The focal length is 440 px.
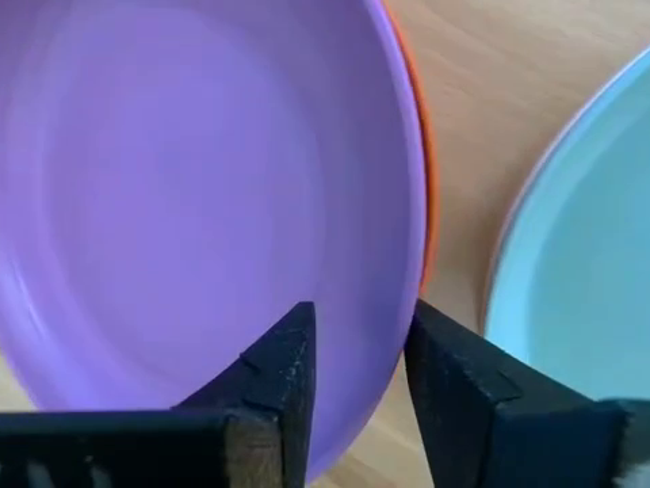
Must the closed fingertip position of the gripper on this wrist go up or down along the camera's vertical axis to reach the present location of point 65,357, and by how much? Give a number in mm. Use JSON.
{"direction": "down", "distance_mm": 25}

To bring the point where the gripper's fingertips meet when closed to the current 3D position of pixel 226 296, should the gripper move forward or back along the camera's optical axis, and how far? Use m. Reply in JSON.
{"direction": "forward", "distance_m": 0.041}

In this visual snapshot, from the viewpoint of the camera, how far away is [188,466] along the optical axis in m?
0.036

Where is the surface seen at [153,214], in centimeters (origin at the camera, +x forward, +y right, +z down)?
(15.7, -6.2, -1.1)

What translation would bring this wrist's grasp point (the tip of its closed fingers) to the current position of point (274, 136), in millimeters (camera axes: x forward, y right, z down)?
(25, -25, -52)

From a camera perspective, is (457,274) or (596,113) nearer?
(596,113)

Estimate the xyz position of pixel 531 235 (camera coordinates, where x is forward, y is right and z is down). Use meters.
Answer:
(0.125, 0.058, -0.002)

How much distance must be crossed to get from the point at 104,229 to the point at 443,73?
5.28 inches

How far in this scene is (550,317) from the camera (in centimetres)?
13.5

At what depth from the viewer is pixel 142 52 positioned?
0.147 m

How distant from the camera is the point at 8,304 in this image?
0.168 metres

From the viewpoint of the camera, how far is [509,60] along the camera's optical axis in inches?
5.26

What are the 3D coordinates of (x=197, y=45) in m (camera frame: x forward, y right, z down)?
(0.139, -0.041, -0.064)

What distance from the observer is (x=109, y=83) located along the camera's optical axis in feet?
0.508

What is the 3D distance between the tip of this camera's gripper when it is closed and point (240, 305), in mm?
54

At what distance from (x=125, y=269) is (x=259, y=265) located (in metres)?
0.058

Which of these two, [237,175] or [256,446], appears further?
[237,175]

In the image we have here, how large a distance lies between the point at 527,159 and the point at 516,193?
11 mm

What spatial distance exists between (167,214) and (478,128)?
110 millimetres

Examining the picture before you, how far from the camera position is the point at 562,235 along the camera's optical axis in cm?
12.6

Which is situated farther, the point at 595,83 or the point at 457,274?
the point at 457,274

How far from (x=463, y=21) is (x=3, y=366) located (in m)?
0.579

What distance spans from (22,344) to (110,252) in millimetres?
49

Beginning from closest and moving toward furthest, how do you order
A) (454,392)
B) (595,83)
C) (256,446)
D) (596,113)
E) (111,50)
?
(256,446)
(454,392)
(596,113)
(595,83)
(111,50)

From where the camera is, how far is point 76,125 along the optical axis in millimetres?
163

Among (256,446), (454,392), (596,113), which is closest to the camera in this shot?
(256,446)

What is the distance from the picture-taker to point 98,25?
0.151 meters
